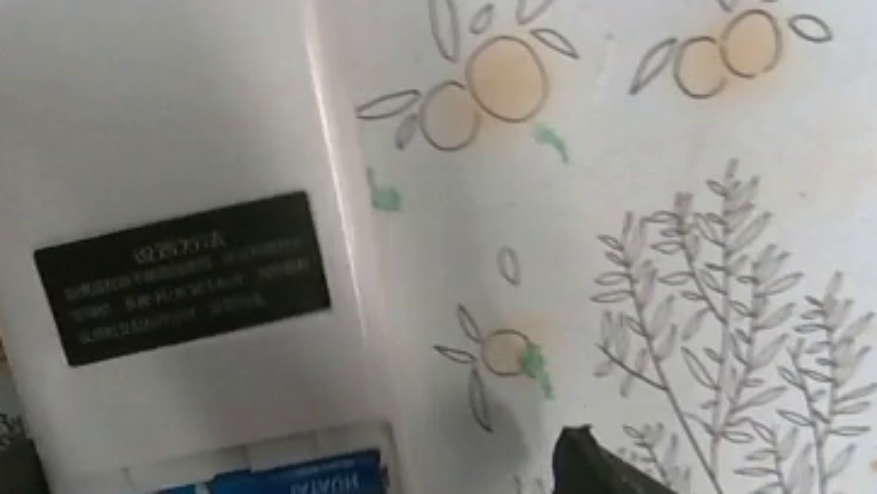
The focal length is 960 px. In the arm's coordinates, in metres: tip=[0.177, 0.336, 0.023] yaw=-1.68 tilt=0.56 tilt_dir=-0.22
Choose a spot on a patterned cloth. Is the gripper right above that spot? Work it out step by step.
Patterned cloth: pixel (713, 25)
Where the gripper would land: (304, 459)
Gap right in the image ≈ 0.061 m
Gap up in the image ≈ 0.065 m
Image right, in the arm's axes = (cos(yaw), sin(yaw)) = (cos(-1.68), sin(-1.68)) = (-0.109, -0.994)
Image up, in the arm's axes = (-sin(yaw), cos(yaw)) = (0.994, -0.109)
Move = gap right × image right + gap up × image up = 0.061 × (-0.109, -0.994) + 0.065 × (0.994, -0.109) = (0.058, -0.068) m
Target = tip + move = (0.177, 0.336) + (0.058, -0.068) = (0.235, 0.268) m
Length of the move = √(0.058² + (-0.068)²) = 0.089 m
Lined up (within 0.02 m)? 0.089 ≥ 0.02, so no
